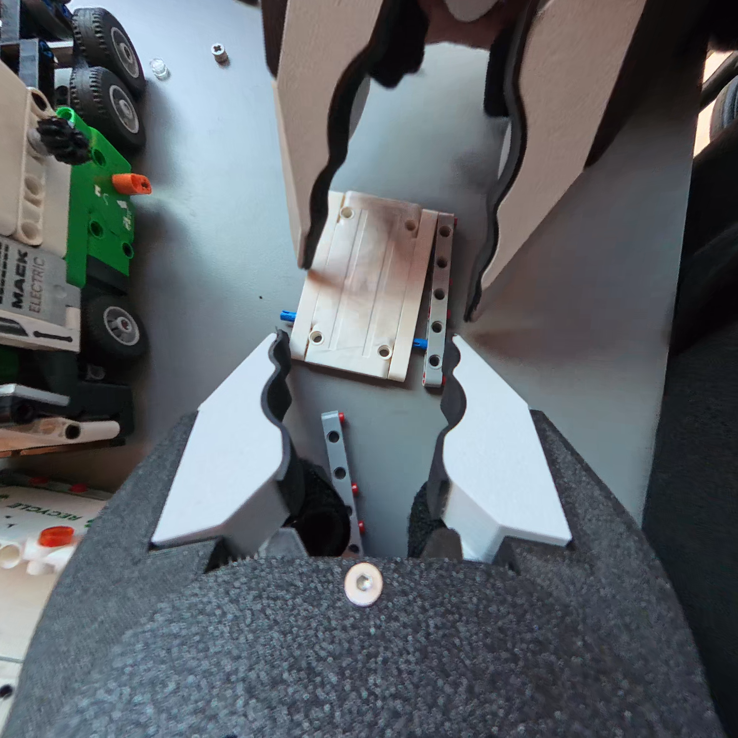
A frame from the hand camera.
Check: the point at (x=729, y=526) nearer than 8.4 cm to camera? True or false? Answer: false
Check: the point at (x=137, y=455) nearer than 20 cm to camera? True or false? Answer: true
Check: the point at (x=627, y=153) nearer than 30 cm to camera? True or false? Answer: true
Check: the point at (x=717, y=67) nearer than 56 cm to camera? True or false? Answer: true
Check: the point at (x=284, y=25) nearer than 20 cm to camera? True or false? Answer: true
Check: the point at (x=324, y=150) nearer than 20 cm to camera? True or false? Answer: true
